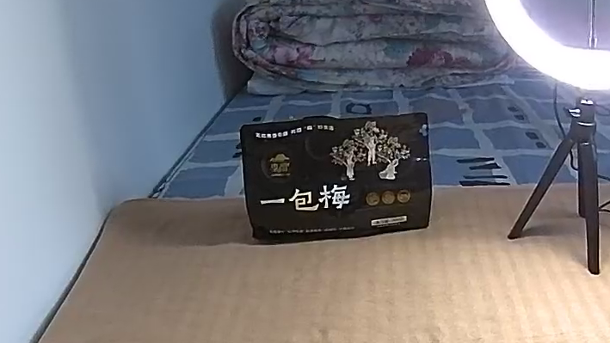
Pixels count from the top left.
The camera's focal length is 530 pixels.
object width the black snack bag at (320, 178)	15 centimeters
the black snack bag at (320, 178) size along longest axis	23 centimeters
